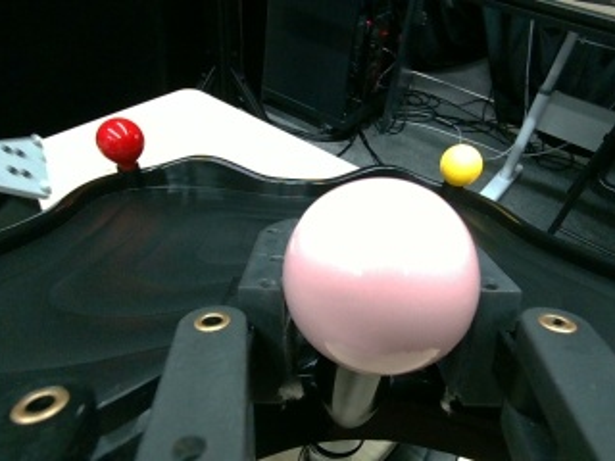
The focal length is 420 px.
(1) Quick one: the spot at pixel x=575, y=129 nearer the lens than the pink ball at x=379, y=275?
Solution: no
